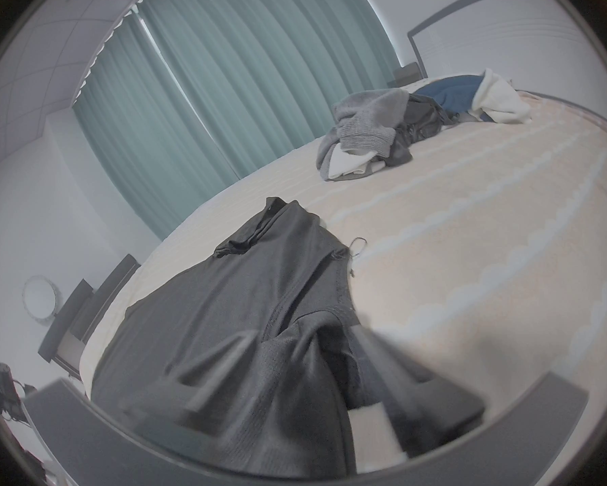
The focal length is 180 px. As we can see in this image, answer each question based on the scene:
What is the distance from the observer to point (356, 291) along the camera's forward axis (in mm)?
134

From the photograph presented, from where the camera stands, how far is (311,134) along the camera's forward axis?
1338 mm

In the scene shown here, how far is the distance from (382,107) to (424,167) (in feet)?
0.432

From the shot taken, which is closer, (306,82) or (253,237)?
(253,237)

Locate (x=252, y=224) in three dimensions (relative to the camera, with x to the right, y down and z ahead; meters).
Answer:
(-0.081, -0.030, 0.275)

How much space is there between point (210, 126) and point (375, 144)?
1677 mm

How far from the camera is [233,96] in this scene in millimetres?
1132

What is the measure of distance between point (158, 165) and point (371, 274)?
2.361 meters

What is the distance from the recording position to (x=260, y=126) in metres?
1.300

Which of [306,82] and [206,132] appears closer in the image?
[306,82]

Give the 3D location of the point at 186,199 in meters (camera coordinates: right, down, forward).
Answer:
(-1.374, -0.507, 1.798)

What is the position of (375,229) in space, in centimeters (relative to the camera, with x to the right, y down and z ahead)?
(7.4, -1.4, 17.4)

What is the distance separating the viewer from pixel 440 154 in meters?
0.222

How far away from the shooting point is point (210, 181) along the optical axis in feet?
5.384

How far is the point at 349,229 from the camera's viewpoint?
7.58 inches

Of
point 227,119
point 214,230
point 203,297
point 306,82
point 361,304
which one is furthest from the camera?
point 227,119

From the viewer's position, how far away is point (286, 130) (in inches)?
51.90

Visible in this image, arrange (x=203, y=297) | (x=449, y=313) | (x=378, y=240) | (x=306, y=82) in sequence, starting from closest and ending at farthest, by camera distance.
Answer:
(x=449, y=313) < (x=378, y=240) < (x=203, y=297) < (x=306, y=82)

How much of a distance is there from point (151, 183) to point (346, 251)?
2.529m

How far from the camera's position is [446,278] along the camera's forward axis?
10.2cm

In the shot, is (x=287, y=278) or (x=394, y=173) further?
(x=394, y=173)

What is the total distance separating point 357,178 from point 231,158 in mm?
1572
